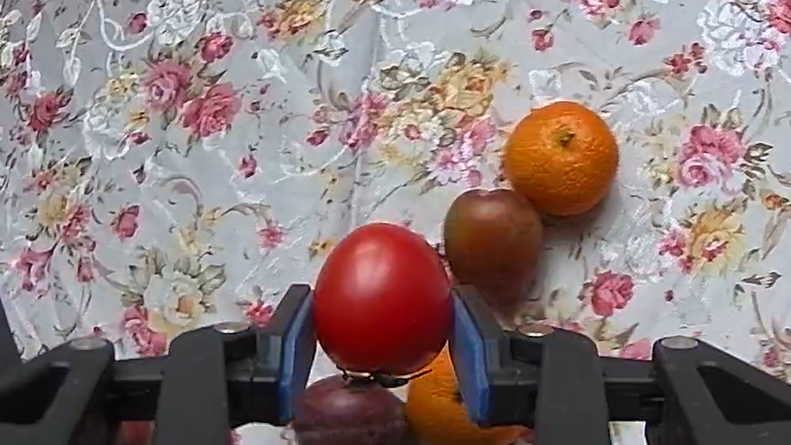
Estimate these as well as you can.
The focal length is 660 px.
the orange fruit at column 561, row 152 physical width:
3.9 centimeters
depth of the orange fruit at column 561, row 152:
21.6 centimeters
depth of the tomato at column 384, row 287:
11.8 centimeters
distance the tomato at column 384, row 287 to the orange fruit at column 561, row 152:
11.6 centimeters
